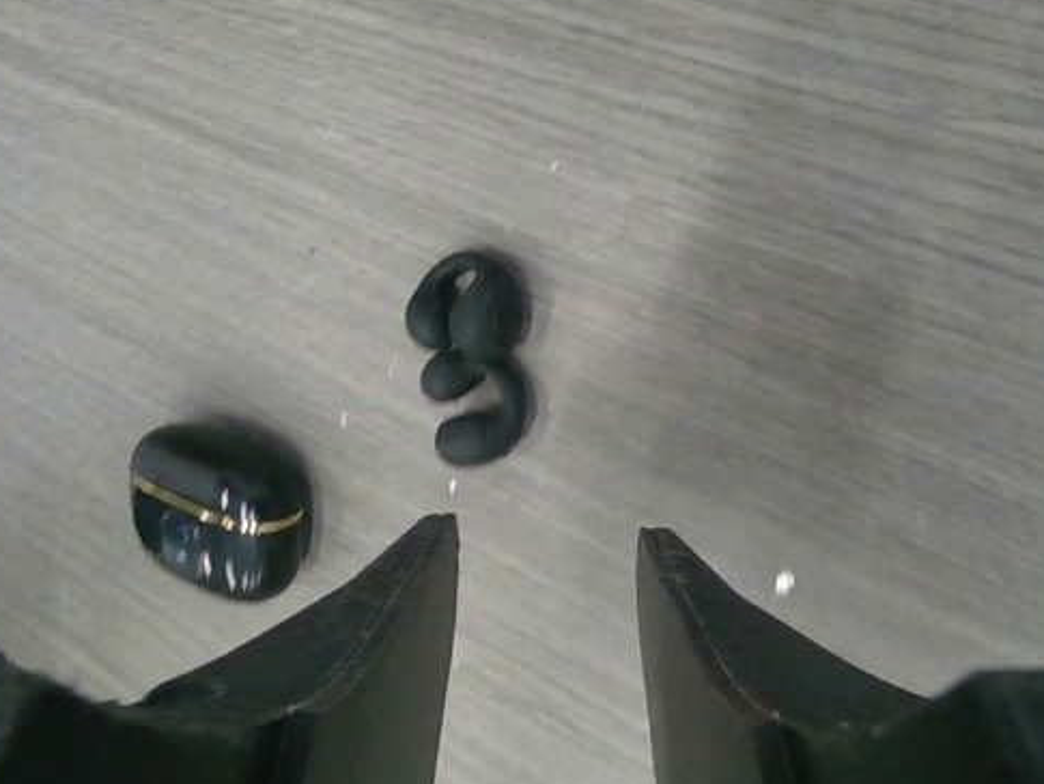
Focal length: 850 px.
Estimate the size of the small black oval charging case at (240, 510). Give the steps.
Real size ≈ 4.9 cm
Edges: (134, 510), (311, 510)
Apparent size = 311 - 134 = 177 px
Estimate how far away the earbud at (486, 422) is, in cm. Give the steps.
Real size ≈ 2.4 cm
Edges: (458, 465), (520, 372)
Apparent size = √((520 - 458)² + (465 - 372)²) = 112 px
Depth = focal length × real size / apparent size = 850 × 2.4 / 112 = 18.2 cm
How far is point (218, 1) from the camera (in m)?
0.193
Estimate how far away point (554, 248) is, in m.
0.173
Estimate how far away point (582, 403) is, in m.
0.180
